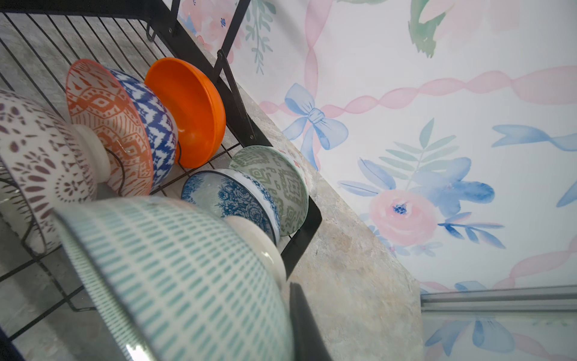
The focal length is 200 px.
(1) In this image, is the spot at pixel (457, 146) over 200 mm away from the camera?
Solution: Yep
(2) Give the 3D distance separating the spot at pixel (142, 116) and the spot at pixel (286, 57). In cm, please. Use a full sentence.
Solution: A string stretched from the spot at pixel (142, 116) to the spot at pixel (286, 57) would measure 29.4 cm.
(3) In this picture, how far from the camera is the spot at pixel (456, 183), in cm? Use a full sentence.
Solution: Measured from the camera, the spot at pixel (456, 183) is 34.9 cm away.
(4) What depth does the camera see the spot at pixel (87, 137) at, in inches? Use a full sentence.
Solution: From where the picture was taken, the spot at pixel (87, 137) is about 6.3 in away.
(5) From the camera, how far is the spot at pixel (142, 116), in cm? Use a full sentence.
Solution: The estimated depth of the spot at pixel (142, 116) from the camera is 15.3 cm.
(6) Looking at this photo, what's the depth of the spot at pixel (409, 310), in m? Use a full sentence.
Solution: The camera sees the spot at pixel (409, 310) at a depth of 0.434 m.
